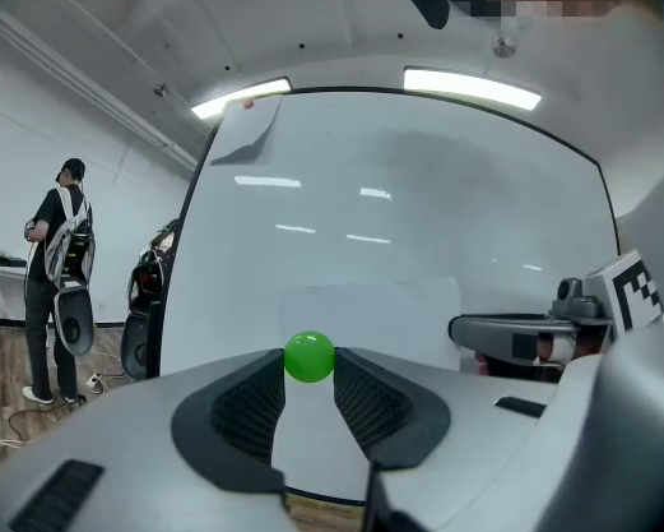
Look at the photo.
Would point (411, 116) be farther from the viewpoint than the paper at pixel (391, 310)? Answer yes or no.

Yes

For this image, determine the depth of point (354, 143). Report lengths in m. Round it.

0.33m

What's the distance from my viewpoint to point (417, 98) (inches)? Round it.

13in

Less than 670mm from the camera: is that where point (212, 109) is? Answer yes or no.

No

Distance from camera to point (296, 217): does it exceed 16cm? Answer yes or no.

Yes

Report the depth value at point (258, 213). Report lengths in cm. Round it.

33cm

